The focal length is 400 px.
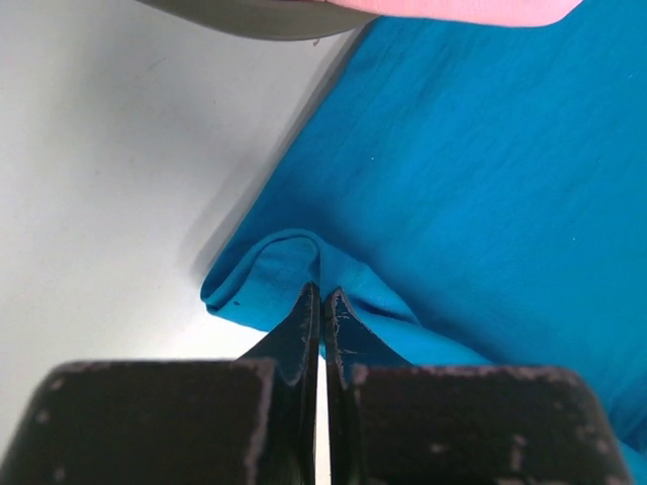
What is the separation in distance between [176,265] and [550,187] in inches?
8.57

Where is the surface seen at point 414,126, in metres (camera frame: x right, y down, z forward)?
(0.042, -0.057, 0.190)

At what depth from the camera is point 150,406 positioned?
1.28 inches

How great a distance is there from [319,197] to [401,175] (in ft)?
0.145

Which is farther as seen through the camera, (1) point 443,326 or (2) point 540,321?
(2) point 540,321

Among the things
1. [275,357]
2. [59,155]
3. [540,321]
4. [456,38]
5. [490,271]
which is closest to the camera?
[275,357]

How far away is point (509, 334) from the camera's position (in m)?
0.282

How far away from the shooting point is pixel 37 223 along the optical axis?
152 mm

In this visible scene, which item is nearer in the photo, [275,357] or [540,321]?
[275,357]

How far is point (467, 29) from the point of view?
0.180m

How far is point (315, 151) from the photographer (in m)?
0.177

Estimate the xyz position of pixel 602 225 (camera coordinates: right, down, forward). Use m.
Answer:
(0.190, -0.014, 0.270)

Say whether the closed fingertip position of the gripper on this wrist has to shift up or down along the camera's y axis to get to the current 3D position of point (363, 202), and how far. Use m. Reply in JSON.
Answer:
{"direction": "up", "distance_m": 0.039}

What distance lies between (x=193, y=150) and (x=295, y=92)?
0.160 ft

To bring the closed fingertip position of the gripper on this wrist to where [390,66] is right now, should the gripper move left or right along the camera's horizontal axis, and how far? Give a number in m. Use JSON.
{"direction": "right", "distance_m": 0.030}

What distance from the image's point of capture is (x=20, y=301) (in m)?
0.162

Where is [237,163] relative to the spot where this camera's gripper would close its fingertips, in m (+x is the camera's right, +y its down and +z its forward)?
(-0.037, -0.053, 0.020)

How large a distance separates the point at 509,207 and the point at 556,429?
224mm

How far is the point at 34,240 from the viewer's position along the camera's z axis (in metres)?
0.154

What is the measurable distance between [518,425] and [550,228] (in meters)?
0.258

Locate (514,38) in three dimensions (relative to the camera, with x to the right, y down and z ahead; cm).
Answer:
(9.1, -10.1, 19.0)

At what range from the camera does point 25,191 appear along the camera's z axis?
0.480ft

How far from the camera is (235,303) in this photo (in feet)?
0.613

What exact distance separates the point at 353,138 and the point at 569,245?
0.182 m

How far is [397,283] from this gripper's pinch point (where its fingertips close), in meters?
0.087

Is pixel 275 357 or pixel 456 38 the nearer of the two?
pixel 275 357

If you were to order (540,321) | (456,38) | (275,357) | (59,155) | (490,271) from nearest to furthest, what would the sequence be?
(275,357), (59,155), (456,38), (490,271), (540,321)
